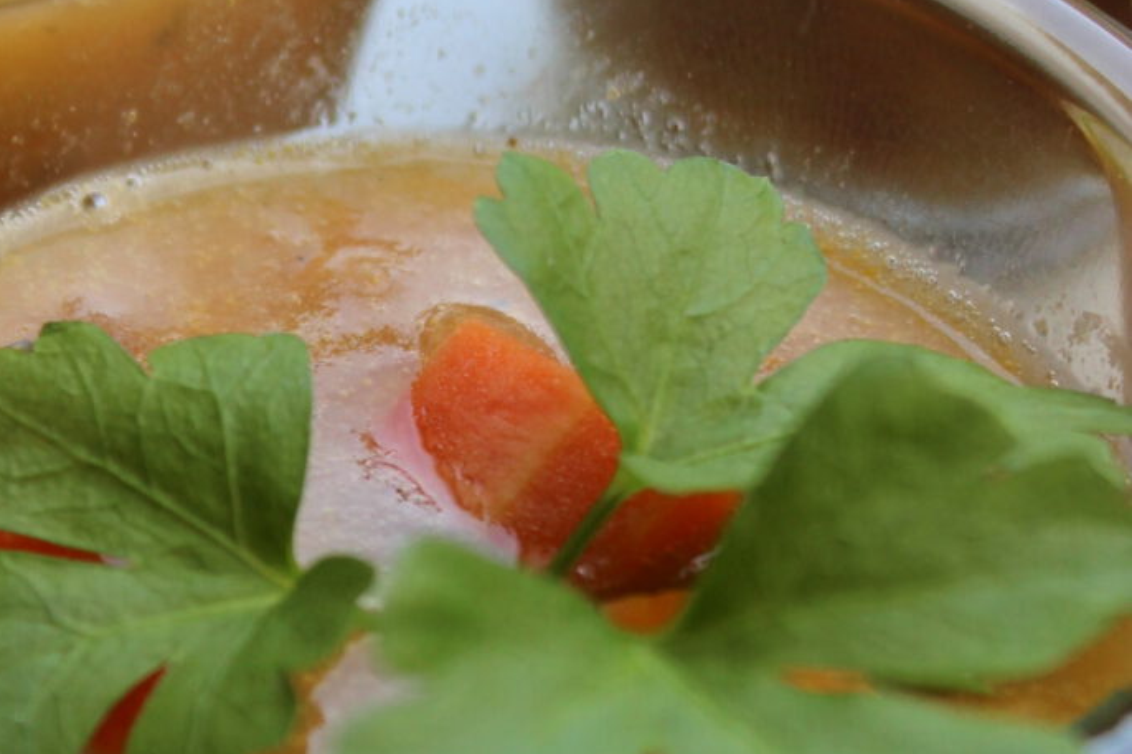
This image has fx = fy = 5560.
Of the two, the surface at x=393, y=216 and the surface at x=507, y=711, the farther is the surface at x=393, y=216.
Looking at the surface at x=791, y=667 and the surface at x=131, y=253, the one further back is the surface at x=131, y=253.
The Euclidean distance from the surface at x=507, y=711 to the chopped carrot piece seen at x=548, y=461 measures 1.3 inches.
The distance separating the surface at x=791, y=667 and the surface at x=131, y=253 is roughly 2.2 inches.
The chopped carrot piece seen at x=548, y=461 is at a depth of 10.4 inches.
